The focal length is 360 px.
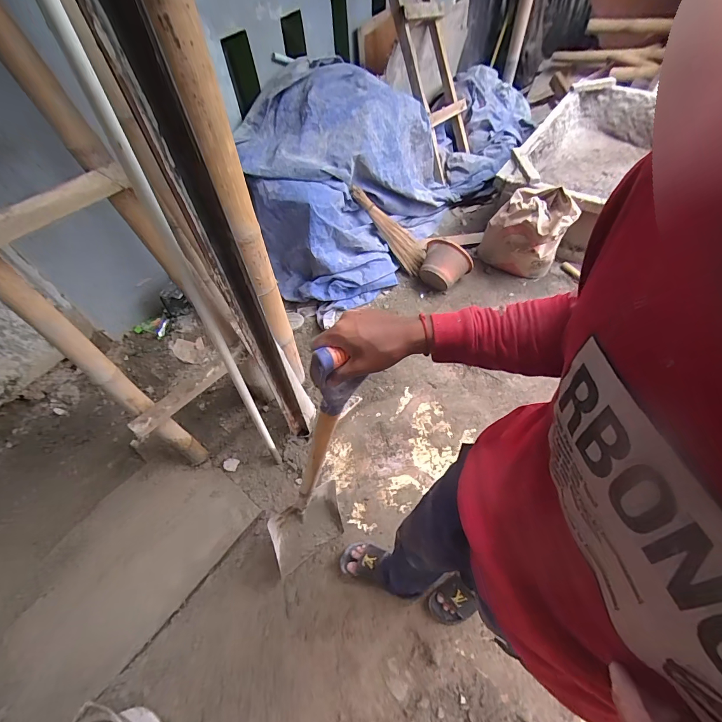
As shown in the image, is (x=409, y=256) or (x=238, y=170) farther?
(x=409, y=256)

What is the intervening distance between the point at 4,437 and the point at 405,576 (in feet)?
5.195

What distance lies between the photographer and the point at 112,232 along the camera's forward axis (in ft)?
4.241

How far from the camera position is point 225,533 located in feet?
4.069

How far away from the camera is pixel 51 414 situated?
58.21 inches

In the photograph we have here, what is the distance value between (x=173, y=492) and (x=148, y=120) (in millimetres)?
1189

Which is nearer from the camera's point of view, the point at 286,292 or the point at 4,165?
the point at 4,165

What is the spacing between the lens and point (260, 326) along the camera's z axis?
89.9cm

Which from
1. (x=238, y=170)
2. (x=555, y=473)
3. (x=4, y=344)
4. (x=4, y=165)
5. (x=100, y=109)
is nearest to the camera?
(x=555, y=473)

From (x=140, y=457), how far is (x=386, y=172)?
149.0 centimetres

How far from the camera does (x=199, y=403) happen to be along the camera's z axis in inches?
57.86

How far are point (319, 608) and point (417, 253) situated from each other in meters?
1.476

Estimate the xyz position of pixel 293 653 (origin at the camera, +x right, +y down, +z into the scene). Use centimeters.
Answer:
(-19.3, 84.1, 104.5)

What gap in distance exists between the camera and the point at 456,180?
6.284ft

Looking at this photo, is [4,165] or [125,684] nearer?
[125,684]

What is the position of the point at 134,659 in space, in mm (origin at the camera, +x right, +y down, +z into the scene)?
(-649, 854, 1041)

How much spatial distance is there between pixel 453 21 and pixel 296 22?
1000 millimetres

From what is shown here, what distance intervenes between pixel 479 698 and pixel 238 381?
42.95 inches

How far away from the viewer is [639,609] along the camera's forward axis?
212mm

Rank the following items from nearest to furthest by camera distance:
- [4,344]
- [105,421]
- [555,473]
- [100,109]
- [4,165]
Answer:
[555,473]
[100,109]
[4,165]
[4,344]
[105,421]

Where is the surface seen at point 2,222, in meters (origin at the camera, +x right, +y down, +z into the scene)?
(-0.729, -0.281, 0.740)

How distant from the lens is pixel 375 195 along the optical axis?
5.144ft

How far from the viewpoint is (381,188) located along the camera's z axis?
1.568 m
